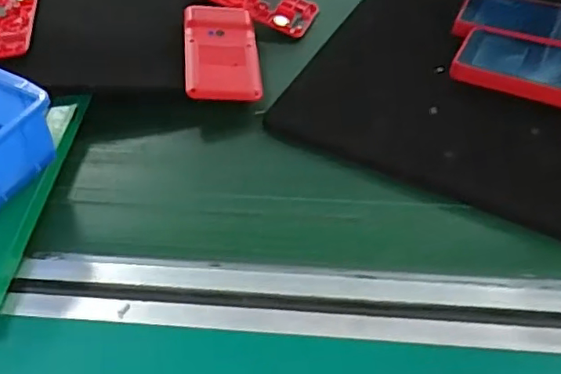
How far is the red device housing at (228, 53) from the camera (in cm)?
49.3
